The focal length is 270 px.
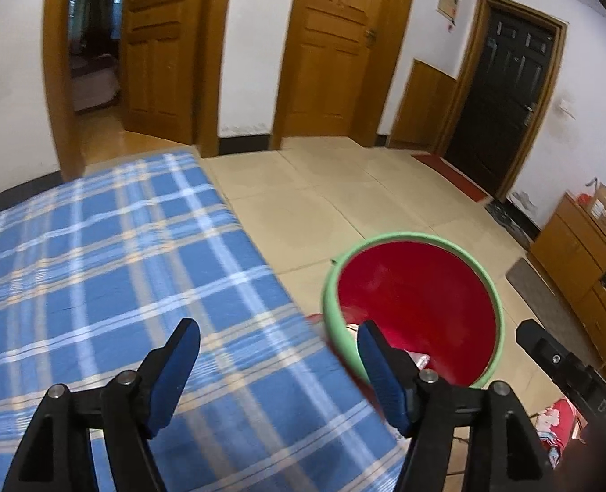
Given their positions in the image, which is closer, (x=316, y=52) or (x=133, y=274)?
(x=133, y=274)

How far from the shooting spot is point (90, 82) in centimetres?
184.2

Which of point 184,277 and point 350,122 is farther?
point 350,122

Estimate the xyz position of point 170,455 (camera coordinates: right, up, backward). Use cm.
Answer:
(-8.3, -13.7, -12.0)

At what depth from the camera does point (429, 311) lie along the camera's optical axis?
0.414m

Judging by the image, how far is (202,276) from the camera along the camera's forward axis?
23.1 cm

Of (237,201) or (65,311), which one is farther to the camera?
(237,201)

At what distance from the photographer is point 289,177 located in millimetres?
1519

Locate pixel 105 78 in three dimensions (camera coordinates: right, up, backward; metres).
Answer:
(-2.126, 1.897, -1.936)

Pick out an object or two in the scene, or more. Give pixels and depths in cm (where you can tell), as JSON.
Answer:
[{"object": "dark entry door", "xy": [504, 107]}, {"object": "wooden sideboard", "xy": [579, 251]}, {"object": "blue plaid tablecloth", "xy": [109, 278], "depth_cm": 20.4}]

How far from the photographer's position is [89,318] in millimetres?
171

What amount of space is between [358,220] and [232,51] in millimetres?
1134

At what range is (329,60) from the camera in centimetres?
164.0

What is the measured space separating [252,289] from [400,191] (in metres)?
1.662

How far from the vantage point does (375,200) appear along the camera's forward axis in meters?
1.524

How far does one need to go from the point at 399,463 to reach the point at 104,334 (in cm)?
25.3

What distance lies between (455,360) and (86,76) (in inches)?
142.11

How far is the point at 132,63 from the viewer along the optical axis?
52.36 inches
